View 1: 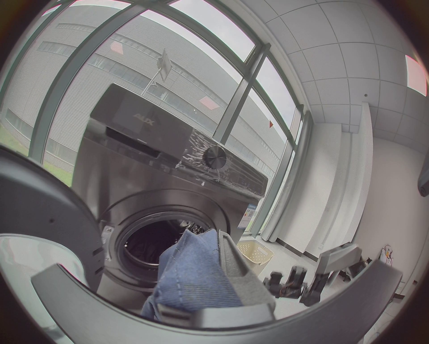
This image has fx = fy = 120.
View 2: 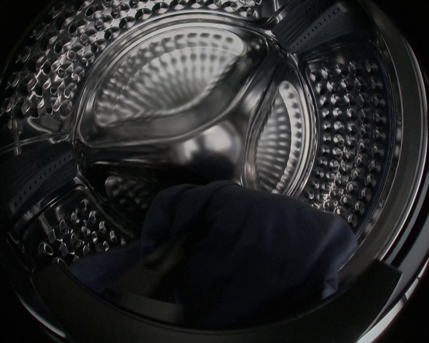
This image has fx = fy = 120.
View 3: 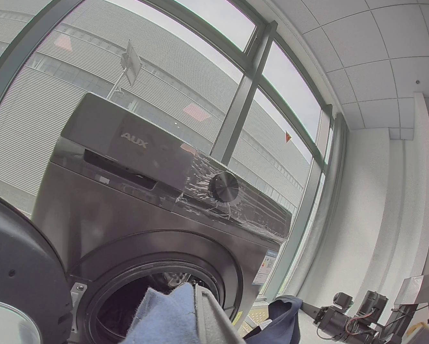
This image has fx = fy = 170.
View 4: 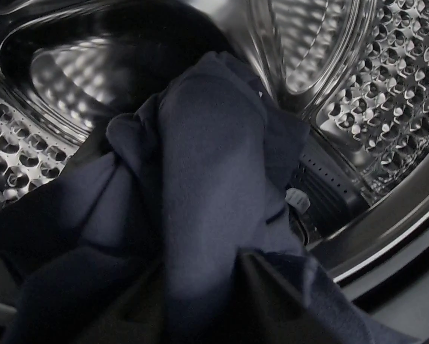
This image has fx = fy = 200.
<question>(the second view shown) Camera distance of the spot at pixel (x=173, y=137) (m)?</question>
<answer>The depth is 0.14 m.</answer>
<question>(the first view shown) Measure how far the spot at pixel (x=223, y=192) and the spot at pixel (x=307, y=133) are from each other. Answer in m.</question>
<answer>Estimated: 2.71 m.</answer>
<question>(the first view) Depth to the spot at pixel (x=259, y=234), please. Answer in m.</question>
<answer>It's roughly 2.02 m from the lens.</answer>
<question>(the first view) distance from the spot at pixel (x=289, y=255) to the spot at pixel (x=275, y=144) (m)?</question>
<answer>The distance is about 2.01 m.</answer>
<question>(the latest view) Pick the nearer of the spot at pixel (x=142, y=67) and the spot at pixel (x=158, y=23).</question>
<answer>The spot at pixel (x=158, y=23) is nearer.</answer>
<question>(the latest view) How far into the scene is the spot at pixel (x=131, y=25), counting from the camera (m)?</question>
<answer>Its depth is about 0.14 m.</answer>
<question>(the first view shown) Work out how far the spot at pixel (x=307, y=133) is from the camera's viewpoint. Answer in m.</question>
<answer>The depth is 1.99 m.</answer>
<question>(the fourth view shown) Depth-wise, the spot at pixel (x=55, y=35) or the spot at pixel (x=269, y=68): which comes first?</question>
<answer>The spot at pixel (x=55, y=35) is closer.</answer>
